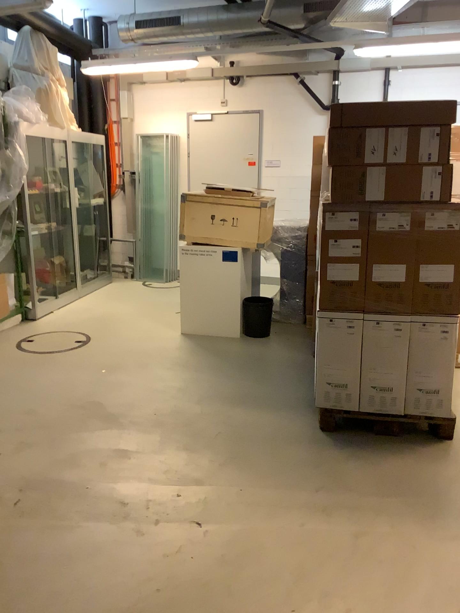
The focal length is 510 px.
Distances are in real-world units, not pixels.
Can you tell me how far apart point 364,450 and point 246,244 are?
2403mm

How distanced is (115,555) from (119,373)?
1973 millimetres

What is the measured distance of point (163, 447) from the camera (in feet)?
9.61

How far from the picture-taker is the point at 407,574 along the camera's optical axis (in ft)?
6.63

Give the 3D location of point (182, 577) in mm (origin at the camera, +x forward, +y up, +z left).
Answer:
(2006, -1091, 185)

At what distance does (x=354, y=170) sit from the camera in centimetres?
280

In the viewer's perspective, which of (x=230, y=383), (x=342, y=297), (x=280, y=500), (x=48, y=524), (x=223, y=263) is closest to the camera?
(x=48, y=524)

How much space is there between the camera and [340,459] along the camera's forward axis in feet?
9.22

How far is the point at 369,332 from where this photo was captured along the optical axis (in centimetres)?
295

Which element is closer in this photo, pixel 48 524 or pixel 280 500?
pixel 48 524

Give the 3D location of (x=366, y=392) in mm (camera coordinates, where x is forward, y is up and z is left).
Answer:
(3057, -557, -824)

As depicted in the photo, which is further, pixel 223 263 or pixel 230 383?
pixel 223 263

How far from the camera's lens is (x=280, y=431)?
10.3ft

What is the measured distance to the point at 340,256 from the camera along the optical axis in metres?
2.93

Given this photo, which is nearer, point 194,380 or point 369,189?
point 369,189

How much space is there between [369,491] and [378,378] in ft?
2.34

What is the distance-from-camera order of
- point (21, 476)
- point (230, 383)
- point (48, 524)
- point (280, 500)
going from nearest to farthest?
point (48, 524) → point (280, 500) → point (21, 476) → point (230, 383)

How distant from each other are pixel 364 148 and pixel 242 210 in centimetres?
207

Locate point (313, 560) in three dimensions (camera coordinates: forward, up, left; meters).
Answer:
(2.10, -1.07, -0.35)

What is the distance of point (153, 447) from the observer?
2.93 metres

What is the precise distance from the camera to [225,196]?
478 cm

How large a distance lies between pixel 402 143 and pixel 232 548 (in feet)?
7.12

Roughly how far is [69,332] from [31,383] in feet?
3.85
